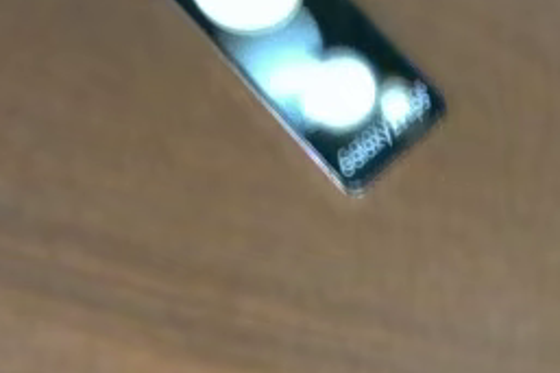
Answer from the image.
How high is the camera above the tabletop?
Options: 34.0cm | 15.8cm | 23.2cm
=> 34.0cm
